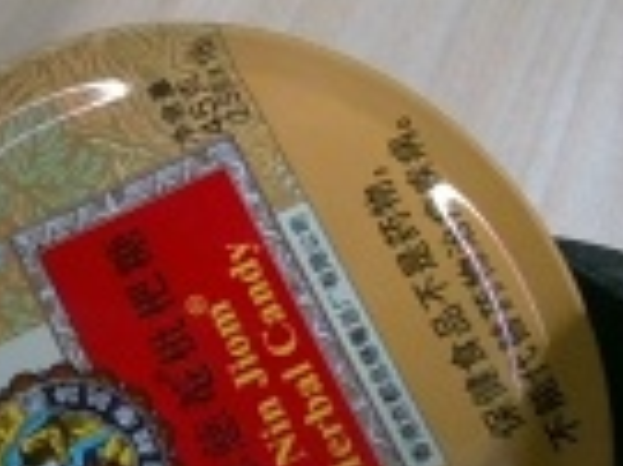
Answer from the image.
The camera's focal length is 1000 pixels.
- Camera distance of the round gold candy tin at x=191, y=422? Don't guess: give "N/A" if it isn't shown.
- approximately 7.5 cm
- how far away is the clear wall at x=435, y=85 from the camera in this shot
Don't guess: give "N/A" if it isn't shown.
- N/A
